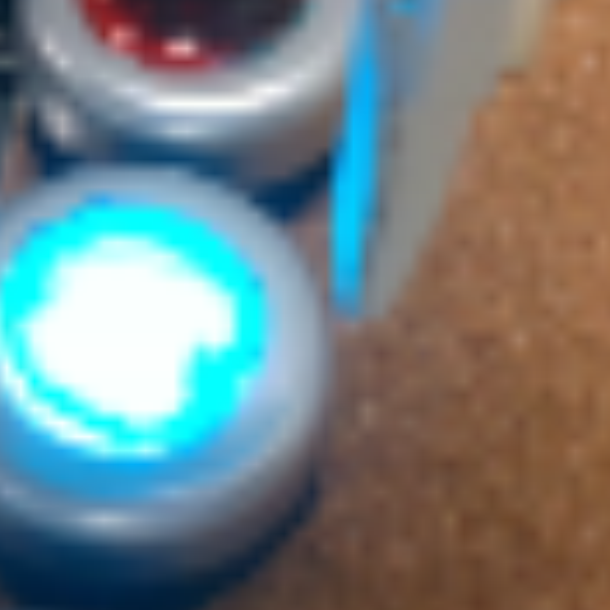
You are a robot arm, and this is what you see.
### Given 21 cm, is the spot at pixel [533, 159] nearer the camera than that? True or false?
false

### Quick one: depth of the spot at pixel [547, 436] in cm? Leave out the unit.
26.9

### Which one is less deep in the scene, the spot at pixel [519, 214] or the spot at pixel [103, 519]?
spot at pixel [103, 519]

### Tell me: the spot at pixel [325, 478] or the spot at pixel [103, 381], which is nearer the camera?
spot at pixel [103, 381]

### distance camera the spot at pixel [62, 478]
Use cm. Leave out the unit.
22.0

